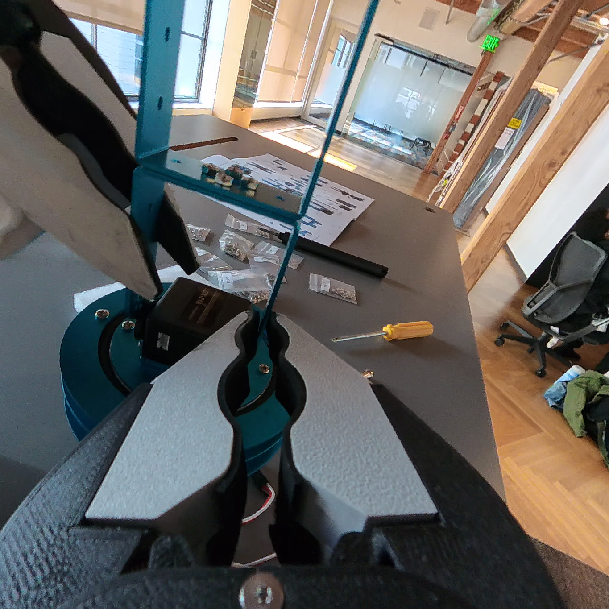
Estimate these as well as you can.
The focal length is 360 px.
viewer distance to pixel (280, 415) (centimeters) = 16
3D distance between pixel (2, 92) and the servo at pixel (192, 312) (centimeters) = 9
the servo at pixel (192, 312) depth (from camera) (centimeters) = 15
camera-nearest of pixel (2, 92) and pixel (600, 474) = pixel (2, 92)
Euclidean distance pixel (280, 415) to pixel (35, 540) (centimeters) = 11
pixel (585, 226) vs pixel (47, 454) closest = pixel (47, 454)
distance from camera to pixel (142, 310) (centimeters) = 15
